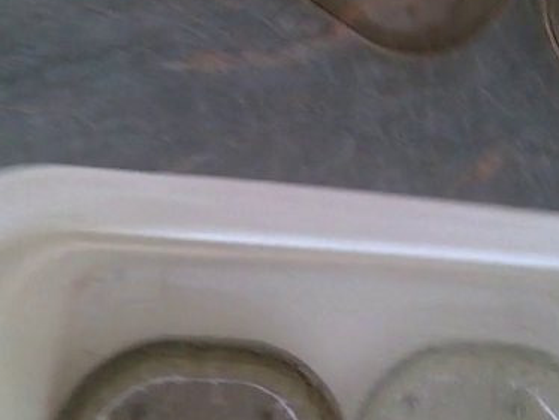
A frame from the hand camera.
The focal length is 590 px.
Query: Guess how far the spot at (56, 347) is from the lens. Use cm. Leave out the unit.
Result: 28.2
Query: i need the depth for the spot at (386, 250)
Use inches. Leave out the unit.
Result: 5.5
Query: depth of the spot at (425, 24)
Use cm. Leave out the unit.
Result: 33.9
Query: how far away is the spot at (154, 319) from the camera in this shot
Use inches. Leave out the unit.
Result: 11.6
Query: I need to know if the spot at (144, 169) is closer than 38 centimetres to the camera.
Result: Yep.
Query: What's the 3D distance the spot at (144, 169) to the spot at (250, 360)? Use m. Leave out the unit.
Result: 0.111
